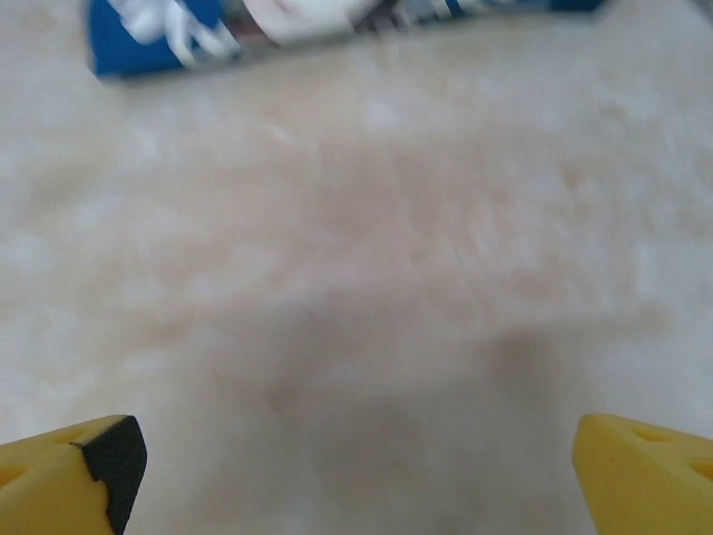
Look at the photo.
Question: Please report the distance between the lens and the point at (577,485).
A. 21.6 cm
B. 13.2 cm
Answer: B

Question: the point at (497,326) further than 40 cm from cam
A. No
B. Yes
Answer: A

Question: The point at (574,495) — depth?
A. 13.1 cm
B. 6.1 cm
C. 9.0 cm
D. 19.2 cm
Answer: A

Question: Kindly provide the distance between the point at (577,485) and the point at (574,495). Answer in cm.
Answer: 0.3 cm.

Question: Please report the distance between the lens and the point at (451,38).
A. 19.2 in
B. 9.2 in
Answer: B

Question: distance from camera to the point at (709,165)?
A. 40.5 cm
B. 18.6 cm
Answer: B

